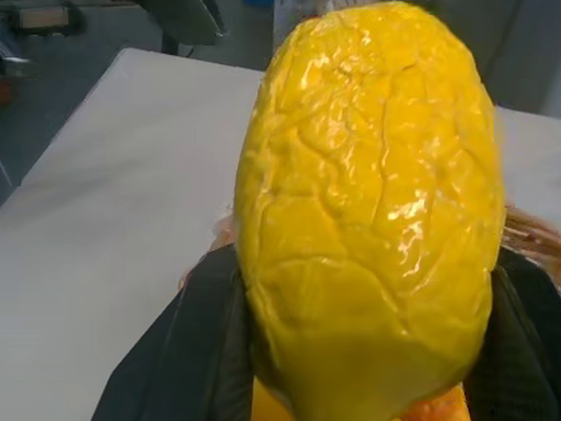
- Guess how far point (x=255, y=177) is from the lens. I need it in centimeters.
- 7.6 centimeters.
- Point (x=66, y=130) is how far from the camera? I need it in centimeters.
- 44.5 centimeters.
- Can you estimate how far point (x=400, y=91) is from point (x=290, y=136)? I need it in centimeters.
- 1.7 centimeters.
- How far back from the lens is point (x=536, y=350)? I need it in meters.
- 0.061 meters.
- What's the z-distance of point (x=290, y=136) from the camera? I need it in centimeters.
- 7.5 centimeters.
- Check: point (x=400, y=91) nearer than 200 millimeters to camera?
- Yes.
